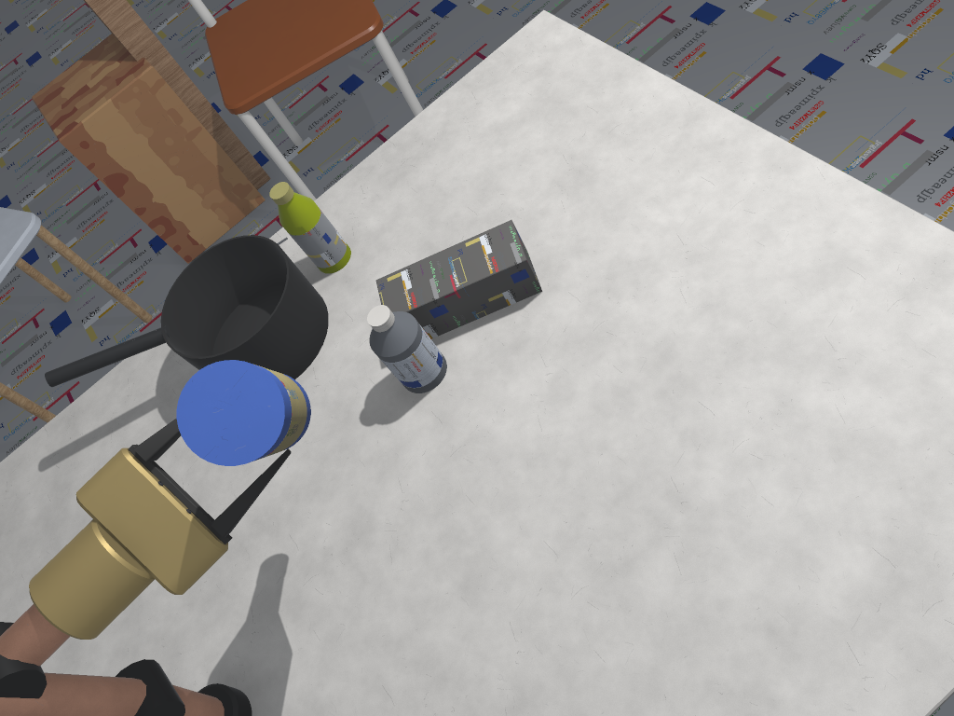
What is the distance between the camera and the box @ x=463, y=281 (mm)? It's 1068 millimetres away.
For this image, determine the depth of the bottle @ x=241, y=412. Use mm. It's roughly 607 millimetres from the lens.
What's the distance from my viewpoint to the pot @ x=230, y=314 (mm)? Close to 1286 millimetres.
